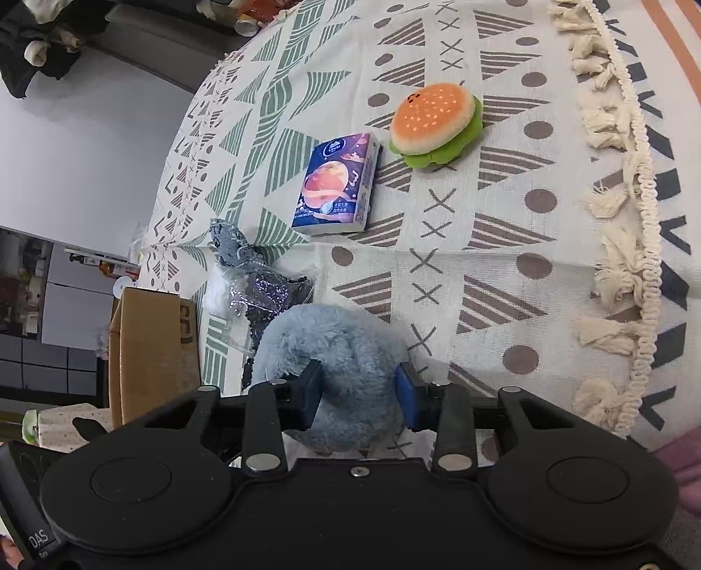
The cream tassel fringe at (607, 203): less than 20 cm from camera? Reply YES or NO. YES
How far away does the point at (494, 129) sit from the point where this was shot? 16.9 cm
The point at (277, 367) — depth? 14.1 cm
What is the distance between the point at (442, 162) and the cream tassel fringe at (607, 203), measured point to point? 9.6 cm
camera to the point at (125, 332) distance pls 27.7 cm
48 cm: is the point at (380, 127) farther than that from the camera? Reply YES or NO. NO
